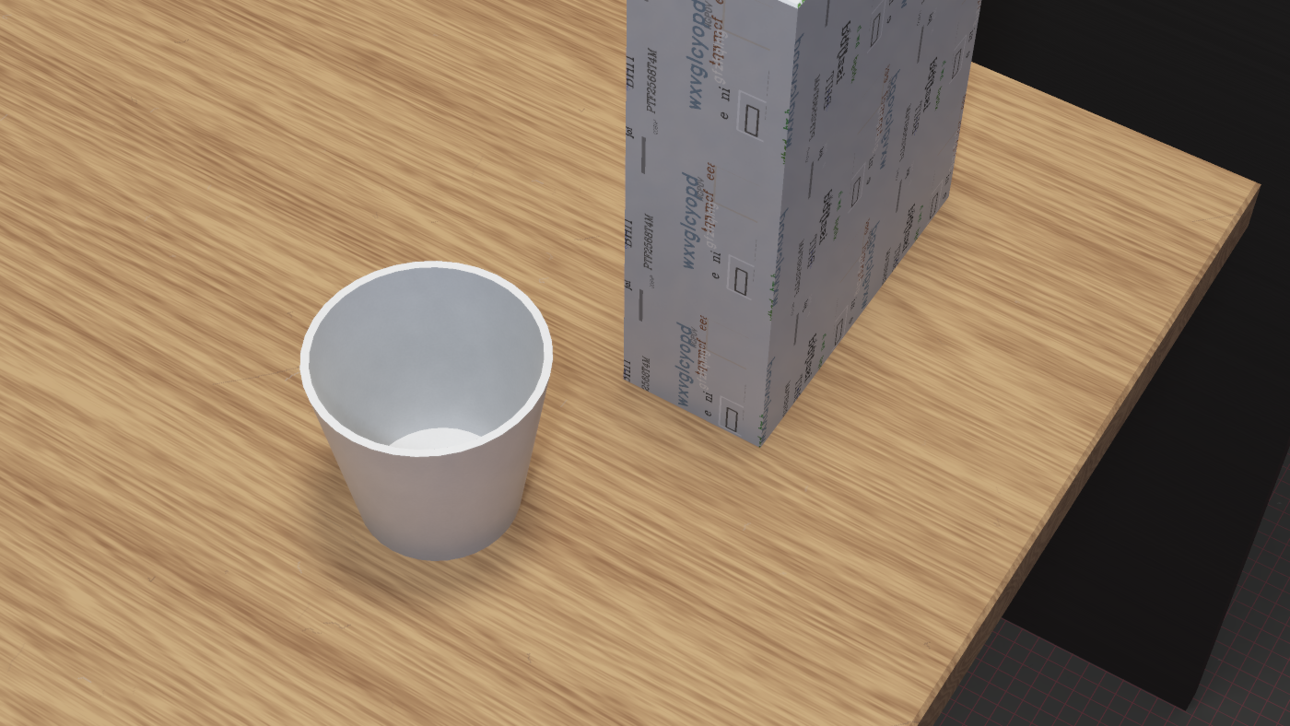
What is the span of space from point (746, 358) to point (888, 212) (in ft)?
0.307

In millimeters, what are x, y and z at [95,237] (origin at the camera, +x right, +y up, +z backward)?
(-224, 51, -948)

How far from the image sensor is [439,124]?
0.990 meters

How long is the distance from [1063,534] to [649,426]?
935 mm

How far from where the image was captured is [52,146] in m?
0.980

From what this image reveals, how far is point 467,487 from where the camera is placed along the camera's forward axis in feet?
2.639

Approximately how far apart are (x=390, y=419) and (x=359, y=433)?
0.017 m

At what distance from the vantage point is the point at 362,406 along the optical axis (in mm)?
855

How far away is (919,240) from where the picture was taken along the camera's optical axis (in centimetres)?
95.2

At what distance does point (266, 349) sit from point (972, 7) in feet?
0.995

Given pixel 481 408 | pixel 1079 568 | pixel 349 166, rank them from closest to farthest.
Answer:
pixel 481 408
pixel 349 166
pixel 1079 568

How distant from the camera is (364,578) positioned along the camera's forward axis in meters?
0.845

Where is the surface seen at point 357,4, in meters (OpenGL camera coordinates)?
(-0.129, 0.160, -1.037)

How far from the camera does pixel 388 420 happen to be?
871 millimetres

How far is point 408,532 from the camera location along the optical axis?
832 mm

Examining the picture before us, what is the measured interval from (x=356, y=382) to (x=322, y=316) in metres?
0.039

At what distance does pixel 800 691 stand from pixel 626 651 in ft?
0.208

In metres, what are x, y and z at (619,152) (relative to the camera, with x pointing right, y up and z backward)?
(-0.011, 0.089, -0.981)

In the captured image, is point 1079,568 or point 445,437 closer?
point 445,437

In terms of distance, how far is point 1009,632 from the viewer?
1876 mm

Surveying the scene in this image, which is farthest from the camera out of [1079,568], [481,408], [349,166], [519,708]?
[1079,568]
